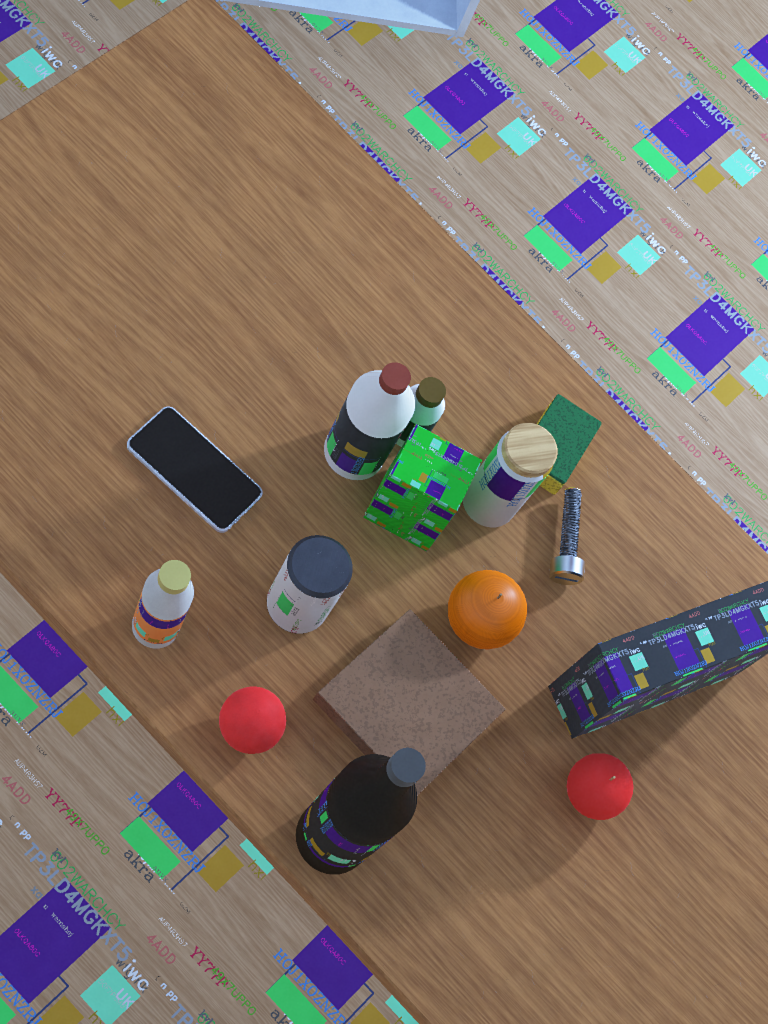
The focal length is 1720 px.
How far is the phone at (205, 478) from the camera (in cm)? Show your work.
Real span ≈ 14.2 cm
Edge pixels: (145, 424), (243, 513)
Apparent span = √((243 − 145)² + (513 − 424)²) = 132 px
Depth = focal length × real span / apparent span = 1720 × 14.2 / 132 = 185.0 cm
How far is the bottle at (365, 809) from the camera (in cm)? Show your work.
Real span ≈ 7.3 cm
Edge pixels: (334, 778), (392, 836)
Apparent span = √((392 − 334)² + (836 − 778)²) = 82 px
Depth = focal length × real span / apparent span = 1720 × 7.3 / 82 = 153.1 cm
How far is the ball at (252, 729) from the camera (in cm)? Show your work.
Real span ≈ 6.4 cm
Edge pixels: (252, 687), (252, 753)
Apparent span = 753 − 687 = 66 px
Depth = focal length × real span / apparent span = 1720 × 6.4 / 66 = 166.8 cm
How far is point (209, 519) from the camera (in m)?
1.799
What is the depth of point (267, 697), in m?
1.687
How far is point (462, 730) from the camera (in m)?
1.759
